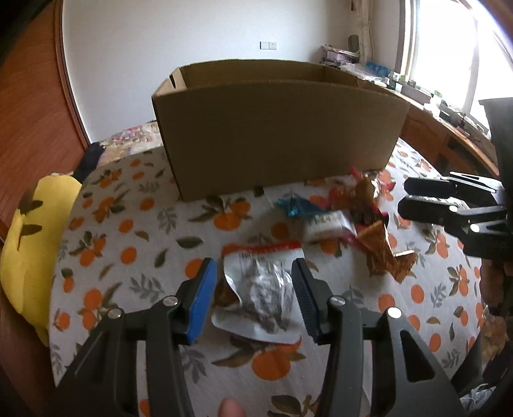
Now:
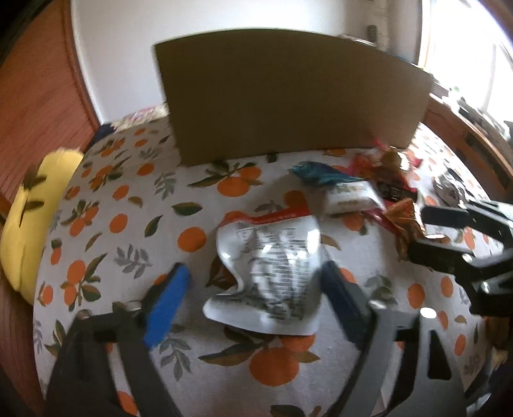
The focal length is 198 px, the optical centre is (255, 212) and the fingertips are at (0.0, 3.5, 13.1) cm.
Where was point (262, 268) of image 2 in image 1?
[258, 291]
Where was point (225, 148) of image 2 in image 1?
[218, 186]
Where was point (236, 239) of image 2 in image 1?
[239, 266]
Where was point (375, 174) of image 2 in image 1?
[349, 204]
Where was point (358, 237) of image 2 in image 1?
[333, 260]
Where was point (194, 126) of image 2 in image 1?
[191, 170]
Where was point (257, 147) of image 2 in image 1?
[246, 182]
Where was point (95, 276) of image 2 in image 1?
[113, 303]
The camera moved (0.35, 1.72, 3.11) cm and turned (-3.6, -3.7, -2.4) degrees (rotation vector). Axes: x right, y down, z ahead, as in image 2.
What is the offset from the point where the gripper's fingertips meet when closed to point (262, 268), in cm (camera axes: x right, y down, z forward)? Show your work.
Match in image 1: (258, 291)
Lens distortion: small
Without the rotation = (258, 291) rotated by (3.6, 3.7, 2.4) degrees = (268, 277)
Disparity in y = 277 - 268 = 9 px, too small to triangulate
Estimated depth ≈ 10.0 cm
Right of the camera = (x - centre x) × depth / focal length = (262 - 255) × 10.0 / 198 = 0.4 cm
Down from the camera = (y - centre y) × depth / focal length = (268 - 212) × 10.0 / 198 = 2.8 cm
From the fingertips = (right, down, depth) - fingertips = (0.4, 2.8, 10.0) - (0.0, 3.5, 13.1) = (0.4, -0.7, -3.1) cm
Would closing now pinch that exact spot? maybe
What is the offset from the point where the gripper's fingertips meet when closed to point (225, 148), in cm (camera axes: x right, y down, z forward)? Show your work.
Match in image 1: (218, 186)
Lens distortion: too large to triangulate
Estimated depth ≈ 17.6 cm
Right of the camera ≈ -2.8 cm
Down from the camera ≈ -6.0 cm
From the fingertips = (right, down, depth) - fingertips = (-2.8, -6.0, 17.6) - (0.0, 3.5, 13.1) = (-2.8, -9.5, 4.5) cm
Would closing now pinch that exact spot? no
